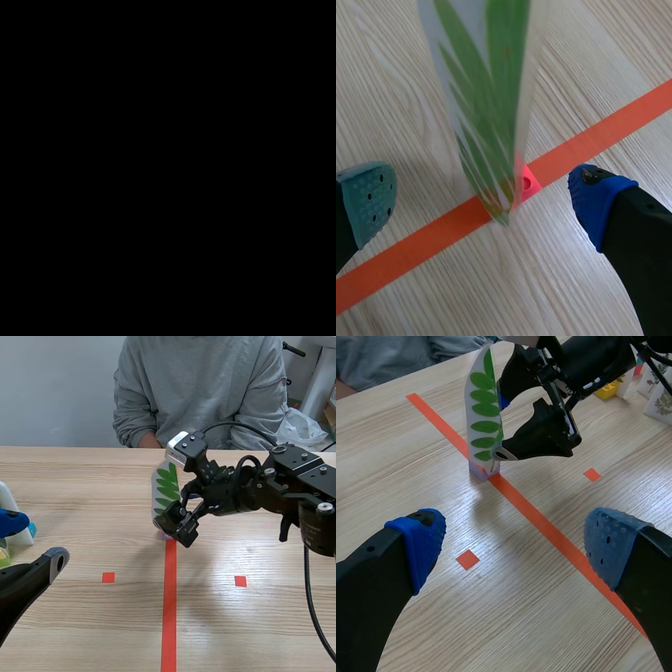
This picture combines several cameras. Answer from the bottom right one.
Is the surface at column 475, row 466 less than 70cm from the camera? yes
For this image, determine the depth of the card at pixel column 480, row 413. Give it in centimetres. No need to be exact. 30cm
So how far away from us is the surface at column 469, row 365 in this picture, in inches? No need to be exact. 22in
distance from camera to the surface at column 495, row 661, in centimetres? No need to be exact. 26cm
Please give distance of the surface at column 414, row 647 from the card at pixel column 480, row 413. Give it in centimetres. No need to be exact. 25cm
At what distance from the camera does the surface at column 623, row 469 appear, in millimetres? 415mm
